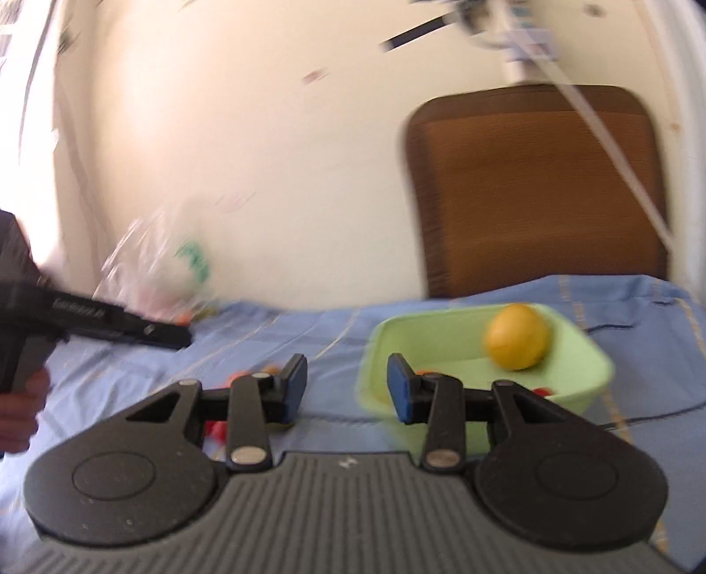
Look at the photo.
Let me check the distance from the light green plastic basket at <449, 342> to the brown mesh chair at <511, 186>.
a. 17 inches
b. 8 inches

b

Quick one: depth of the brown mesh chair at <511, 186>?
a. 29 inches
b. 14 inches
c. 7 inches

b

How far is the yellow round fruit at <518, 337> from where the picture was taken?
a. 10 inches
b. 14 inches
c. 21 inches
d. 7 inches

a

